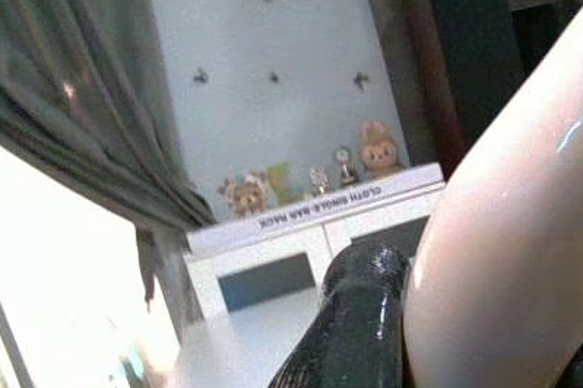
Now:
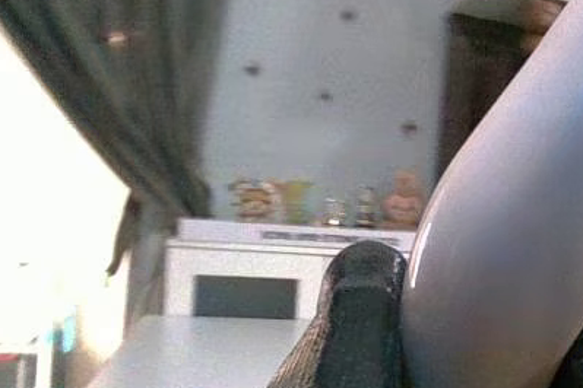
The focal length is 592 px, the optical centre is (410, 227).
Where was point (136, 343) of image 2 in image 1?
[190, 348]
